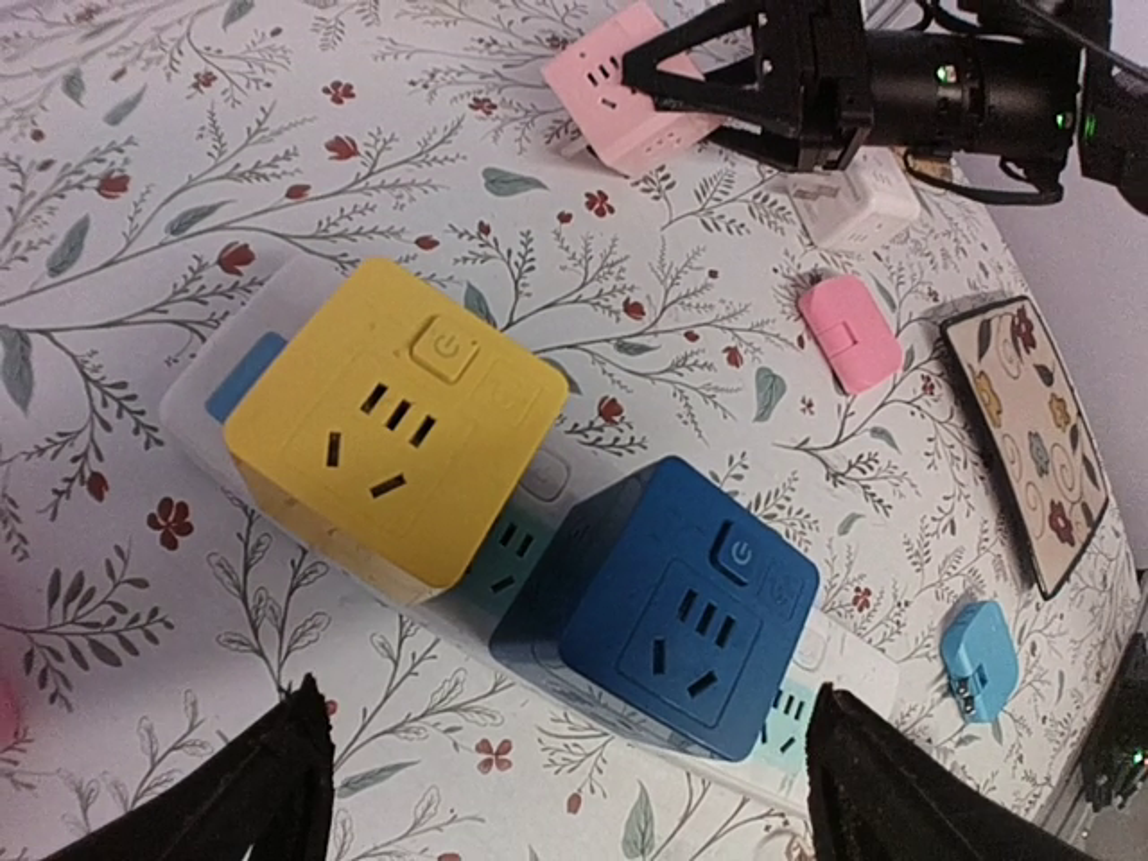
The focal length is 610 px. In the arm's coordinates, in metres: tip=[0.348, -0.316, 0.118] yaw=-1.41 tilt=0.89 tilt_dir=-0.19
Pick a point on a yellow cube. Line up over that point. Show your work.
Yellow cube: at (388, 434)
Going straight down, the gripper lands at: (442, 689)
Gap right in the image ≈ -0.031 m
Gap up in the image ≈ 0.057 m
Image right, in the arm's axes = (cos(yaw), sin(yaw)) = (cos(-1.41), sin(-1.41)) = (0.160, -0.987)
Image up, in the arm's axes = (-sin(yaw), cos(yaw)) = (0.987, 0.160)
Move = gap right * image right + gap up * image up = -0.031 * (0.160, -0.987) + 0.057 * (0.987, 0.160) = (0.051, 0.040) m
Target = tip + move = (0.348, -0.316) + (0.051, 0.040) = (0.399, -0.276) m
Distance to move = sqrt(0.051^2 + 0.040^2) = 0.065 m
Lined up already (within 0.02 m)? 0.065 >= 0.02, so no
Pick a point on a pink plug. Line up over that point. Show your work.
Pink plug: at (632, 135)
Going straight down, the gripper lands at: (442, 689)
Gap right in the image ≈ 0.055 m
Gap up in the image ≈ 0.221 m
Image right, in the arm's axes = (cos(yaw), sin(yaw)) = (cos(-1.41), sin(-1.41)) = (0.160, -0.987)
Image up, in the arm's axes = (-sin(yaw), cos(yaw)) = (0.987, 0.160)
Move = gap right * image right + gap up * image up = 0.055 * (0.160, -0.987) + 0.221 * (0.987, 0.160) = (0.227, -0.019) m
Target = tip + move = (0.348, -0.316) + (0.227, -0.019) = (0.575, -0.335) m
Distance to move = sqrt(0.227^2 + (-0.019)^2) = 0.228 m
Lined up already (within 0.02 m)? 0.228 >= 0.02, so no
